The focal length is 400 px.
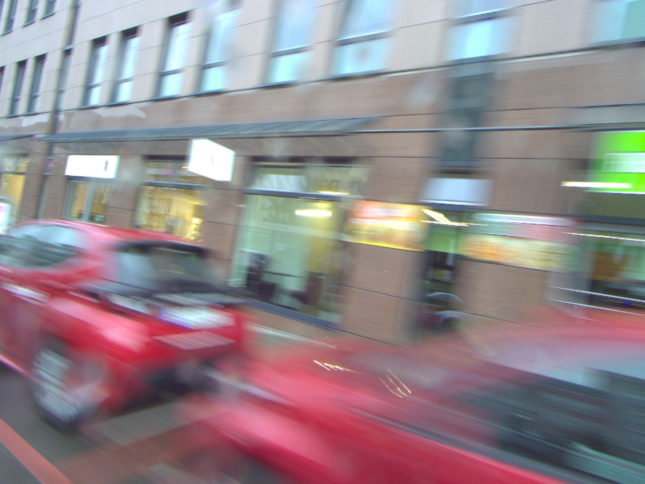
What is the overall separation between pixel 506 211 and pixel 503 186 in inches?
12.5

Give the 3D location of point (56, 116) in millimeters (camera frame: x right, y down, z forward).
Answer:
(-8507, -3867, 12702)

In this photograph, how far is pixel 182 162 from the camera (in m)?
8.99

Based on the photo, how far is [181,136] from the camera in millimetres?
7495

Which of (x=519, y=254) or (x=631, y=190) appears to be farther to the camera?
(x=519, y=254)

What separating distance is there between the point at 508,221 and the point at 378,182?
1.92m

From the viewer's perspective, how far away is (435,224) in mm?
12865

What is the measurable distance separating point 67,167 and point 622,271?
14.5 m

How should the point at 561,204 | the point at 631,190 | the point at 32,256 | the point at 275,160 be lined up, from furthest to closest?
the point at 275,160
the point at 561,204
the point at 631,190
the point at 32,256

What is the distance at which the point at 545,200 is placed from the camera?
4.89 meters

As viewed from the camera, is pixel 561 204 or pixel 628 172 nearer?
pixel 628 172

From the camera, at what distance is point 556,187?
15.9ft

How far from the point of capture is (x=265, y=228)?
356 inches

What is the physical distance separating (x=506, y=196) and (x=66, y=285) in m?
4.90

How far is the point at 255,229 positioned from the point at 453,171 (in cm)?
433

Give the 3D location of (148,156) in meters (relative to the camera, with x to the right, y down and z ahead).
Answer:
(-4.21, -1.98, 9.63)

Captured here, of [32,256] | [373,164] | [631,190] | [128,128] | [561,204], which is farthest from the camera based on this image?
[128,128]

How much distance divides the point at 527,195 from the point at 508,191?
0.70 feet

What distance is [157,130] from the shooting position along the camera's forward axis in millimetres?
8871

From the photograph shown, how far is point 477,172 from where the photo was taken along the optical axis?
635cm

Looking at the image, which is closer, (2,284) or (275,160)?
(2,284)

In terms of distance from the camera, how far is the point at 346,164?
6655 mm

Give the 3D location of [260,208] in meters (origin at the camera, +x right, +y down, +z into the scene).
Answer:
(-1.38, -0.72, 8.81)
